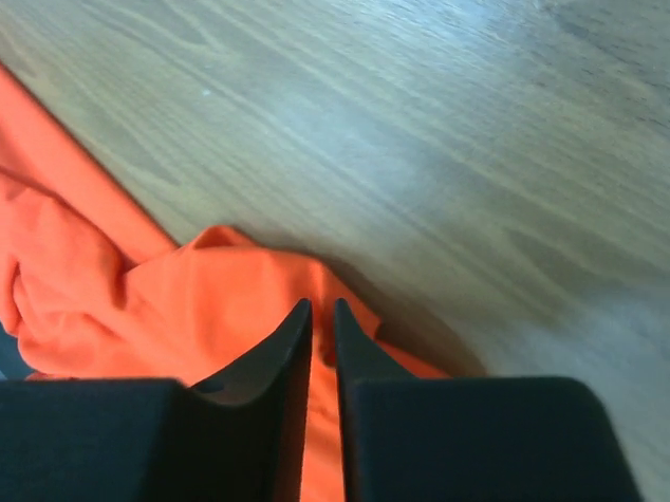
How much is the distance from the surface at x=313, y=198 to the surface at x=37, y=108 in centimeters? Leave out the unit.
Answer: 20.8
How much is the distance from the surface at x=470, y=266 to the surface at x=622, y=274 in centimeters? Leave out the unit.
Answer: 4.5
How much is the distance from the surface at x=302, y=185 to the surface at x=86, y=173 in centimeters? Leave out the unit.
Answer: 15.7
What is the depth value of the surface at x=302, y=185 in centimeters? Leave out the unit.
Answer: 17.4
